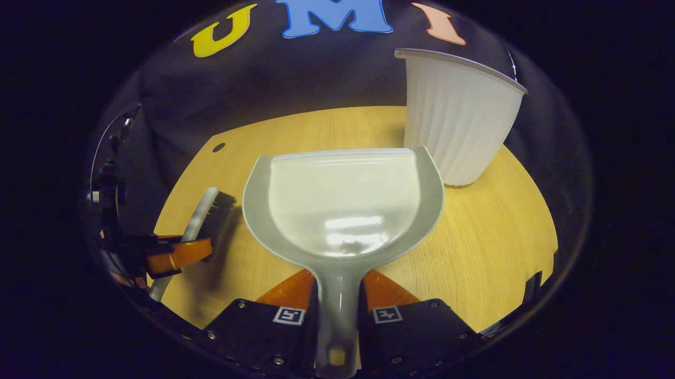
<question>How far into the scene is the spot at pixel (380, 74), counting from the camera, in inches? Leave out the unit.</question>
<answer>13.1</answer>
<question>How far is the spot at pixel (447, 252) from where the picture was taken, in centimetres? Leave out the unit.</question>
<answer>16.7</answer>
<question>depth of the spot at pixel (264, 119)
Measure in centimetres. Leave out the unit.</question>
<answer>45.6</answer>
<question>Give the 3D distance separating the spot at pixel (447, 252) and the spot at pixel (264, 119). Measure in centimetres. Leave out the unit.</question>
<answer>59.1</answer>
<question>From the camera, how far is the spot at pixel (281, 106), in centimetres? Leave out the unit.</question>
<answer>42.3</answer>
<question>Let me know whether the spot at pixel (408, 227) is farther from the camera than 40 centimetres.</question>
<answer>No</answer>
